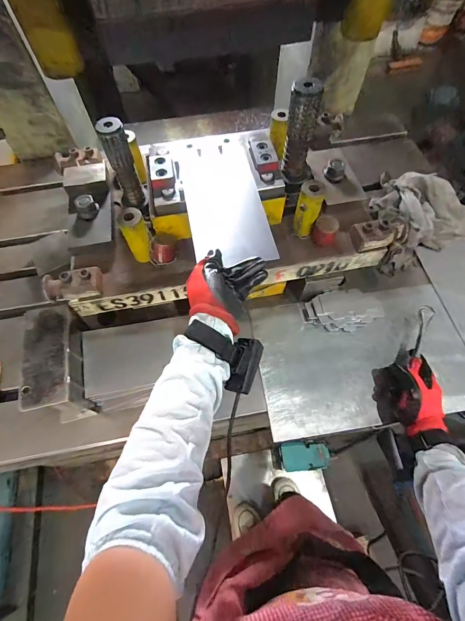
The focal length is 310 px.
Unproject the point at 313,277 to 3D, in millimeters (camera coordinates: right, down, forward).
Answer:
(158, -64, 596)

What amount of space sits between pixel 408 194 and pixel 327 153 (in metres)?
0.231

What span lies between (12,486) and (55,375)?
1.161 metres

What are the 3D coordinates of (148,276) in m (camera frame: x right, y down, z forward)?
(-0.146, -0.060, 0.534)

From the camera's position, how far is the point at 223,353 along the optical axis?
37.2 centimetres

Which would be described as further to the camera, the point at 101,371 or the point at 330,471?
the point at 330,471

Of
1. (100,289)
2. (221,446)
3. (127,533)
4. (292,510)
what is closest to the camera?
(127,533)

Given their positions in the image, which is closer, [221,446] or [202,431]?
[202,431]

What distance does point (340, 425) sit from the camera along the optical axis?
1.824ft

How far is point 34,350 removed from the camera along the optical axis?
0.486m

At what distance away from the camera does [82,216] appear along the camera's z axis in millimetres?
571

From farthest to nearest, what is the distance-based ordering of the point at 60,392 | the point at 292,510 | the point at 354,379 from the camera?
the point at 292,510 → the point at 354,379 → the point at 60,392

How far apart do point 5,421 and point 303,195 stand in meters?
0.700

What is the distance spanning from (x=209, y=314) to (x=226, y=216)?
0.649ft

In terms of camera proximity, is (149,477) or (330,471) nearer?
(149,477)

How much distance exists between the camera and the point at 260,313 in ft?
2.110

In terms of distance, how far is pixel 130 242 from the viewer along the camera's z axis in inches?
19.96

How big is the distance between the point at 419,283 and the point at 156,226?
1.875 feet

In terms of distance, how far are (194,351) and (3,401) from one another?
489 millimetres

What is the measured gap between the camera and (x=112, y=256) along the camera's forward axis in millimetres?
566

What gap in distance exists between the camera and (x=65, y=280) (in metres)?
0.495

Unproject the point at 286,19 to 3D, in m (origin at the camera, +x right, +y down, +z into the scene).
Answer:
(0.057, -0.307, 0.320)

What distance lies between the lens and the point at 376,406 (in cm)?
56.7
